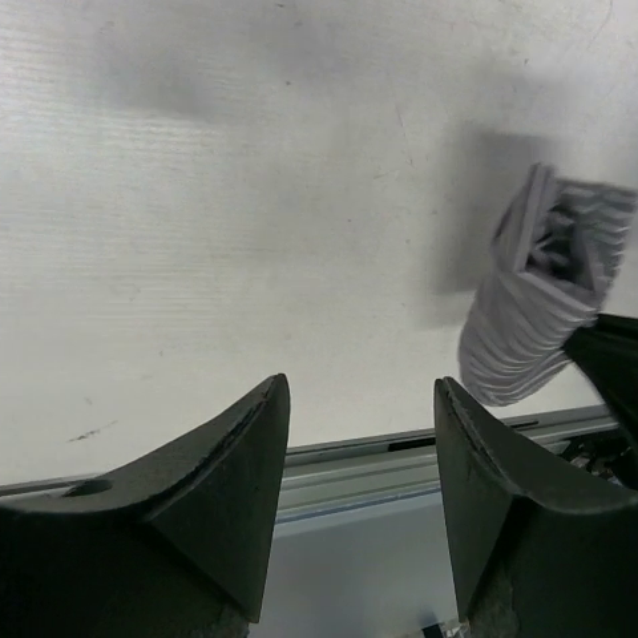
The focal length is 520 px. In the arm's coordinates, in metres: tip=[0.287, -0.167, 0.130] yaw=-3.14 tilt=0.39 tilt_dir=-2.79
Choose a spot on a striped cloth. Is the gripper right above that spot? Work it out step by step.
Striped cloth: at (557, 246)
Going straight down, the gripper lands at: (277, 191)
Offset right in the image ≈ 0.107 m
Offset up in the image ≈ -0.015 m
Image right, in the arm's axes = (cos(yaw), sin(yaw)) = (cos(-3.14), sin(-3.14)) = (-1.000, -0.002)
Image up, in the arm's axes = (-sin(yaw), cos(yaw)) = (0.002, -1.000)
Move = offset right × image right + offset up × image up = 0.107 × (-1.000, -0.002) + (-0.015) × (0.002, -1.000) = (-0.107, 0.015) m
New position = tip + move = (0.287, -0.167) + (-0.107, 0.015) = (0.180, -0.152) m
Length of the move = √((-0.107)² + 0.015²) = 0.108 m
Lined up (within 0.02 m)? 0.108 ≥ 0.02, so no
